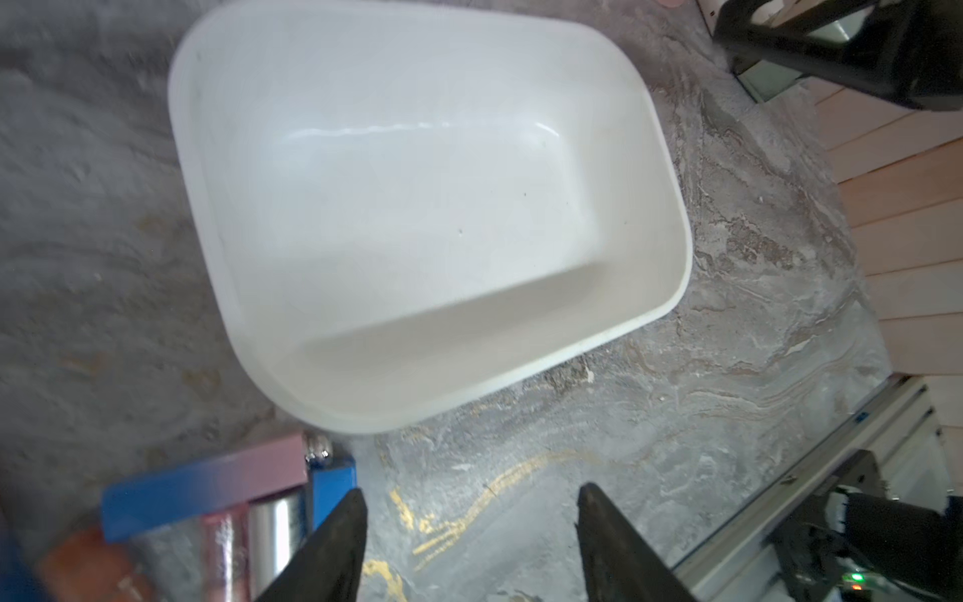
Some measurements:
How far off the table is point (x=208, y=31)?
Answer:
~6.6 cm
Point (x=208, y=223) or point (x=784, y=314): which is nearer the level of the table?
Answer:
point (x=784, y=314)
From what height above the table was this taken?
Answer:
~19.6 cm
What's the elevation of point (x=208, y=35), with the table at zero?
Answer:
~6.5 cm
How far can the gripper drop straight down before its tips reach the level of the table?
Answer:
~10.2 cm
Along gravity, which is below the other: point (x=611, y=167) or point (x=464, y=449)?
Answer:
point (x=464, y=449)
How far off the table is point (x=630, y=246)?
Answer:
~2.9 cm
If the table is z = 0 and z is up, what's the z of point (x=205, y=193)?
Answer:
~6.7 cm
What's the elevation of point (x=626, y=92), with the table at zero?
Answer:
~6.2 cm
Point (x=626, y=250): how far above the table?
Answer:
~2.6 cm
